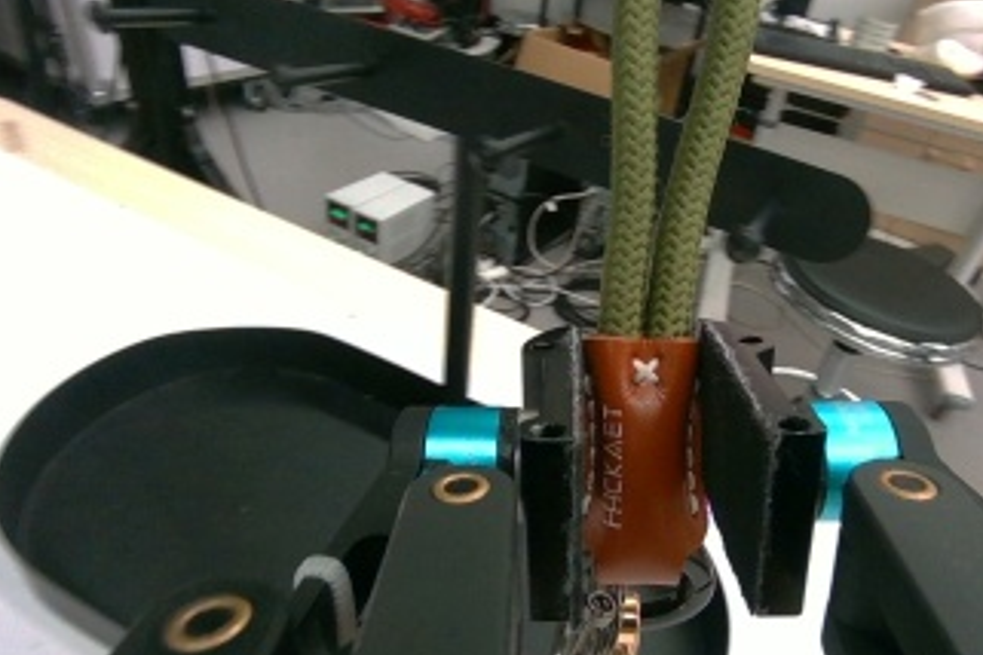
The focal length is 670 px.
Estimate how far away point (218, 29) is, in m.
0.223
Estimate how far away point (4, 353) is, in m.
0.331
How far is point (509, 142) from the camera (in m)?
0.199
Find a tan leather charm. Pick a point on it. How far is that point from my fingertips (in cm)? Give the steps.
Where the fingertips would meet: at (624, 396), depth ~ 11.2 cm
Tan leather charm: at (647, 509), depth ~ 8.7 cm
Forward = object depth - fingertip depth = 8.7 - 11.2 = -2.5 cm
Right of the fingertips ~ 0.1 cm
Down from the fingertips ~ 1.3 cm
Distance = sqrt(forward**2 + right**2 + down**2) = sqrt((-2.5)**2 + 0.1**2 + 1.3**2) = 2.8 cm
